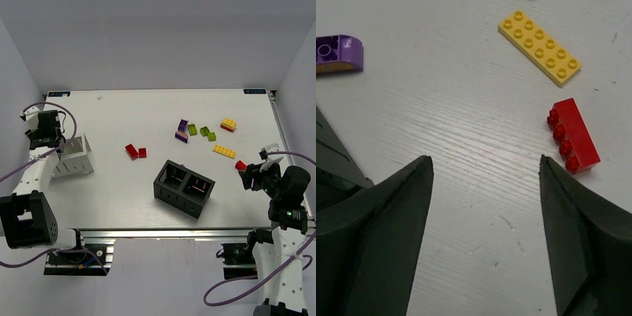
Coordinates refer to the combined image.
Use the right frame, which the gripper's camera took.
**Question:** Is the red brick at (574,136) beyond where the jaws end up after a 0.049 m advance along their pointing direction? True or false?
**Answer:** true

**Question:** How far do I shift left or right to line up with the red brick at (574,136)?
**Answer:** right: 0.07 m

